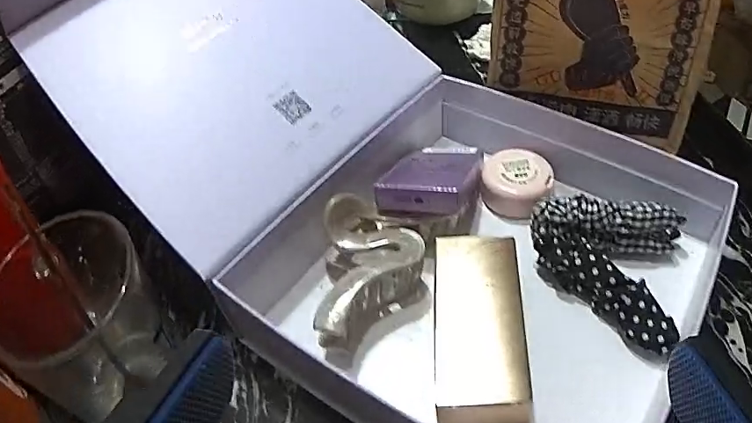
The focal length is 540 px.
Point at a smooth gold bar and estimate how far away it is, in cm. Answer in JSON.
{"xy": [480, 334], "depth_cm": 25.1}
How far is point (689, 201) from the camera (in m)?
0.327
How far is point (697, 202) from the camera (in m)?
0.325
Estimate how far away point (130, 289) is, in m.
0.190
